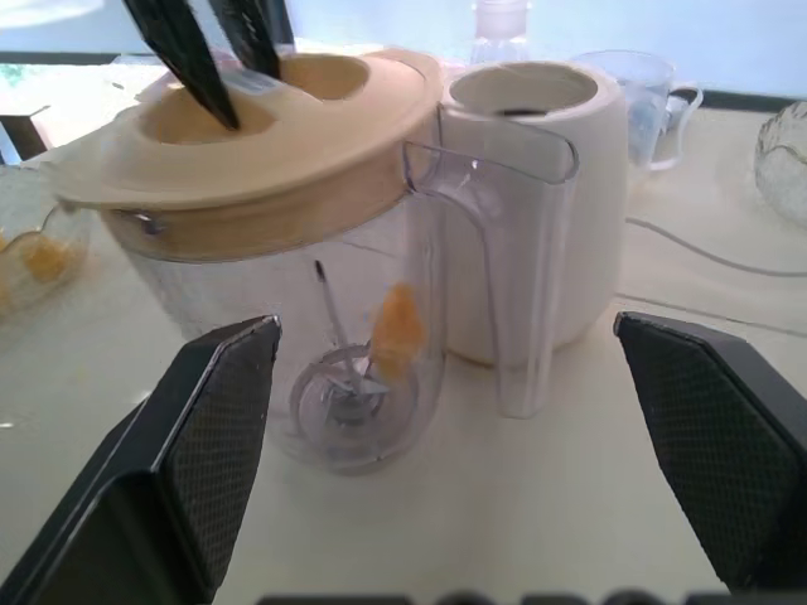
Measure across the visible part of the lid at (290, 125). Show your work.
True span ≈ 12.4 cm
Edge pixels: (55, 193), (441, 82)
Apparent span = sqrt((441 - 55)^2 + (193 - 82)^2) = 402 px
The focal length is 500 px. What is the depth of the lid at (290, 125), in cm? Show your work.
Depth = focal length * true span / apparent span = 500 * 12.4 / 402 = 15.4 cm
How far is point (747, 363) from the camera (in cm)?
7.0
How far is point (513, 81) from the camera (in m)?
0.288
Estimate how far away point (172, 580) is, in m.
0.060
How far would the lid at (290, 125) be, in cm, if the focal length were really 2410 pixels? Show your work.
Depth = focal length * true span / apparent span = 2410 * 12.4 / 402 = 74.3 cm
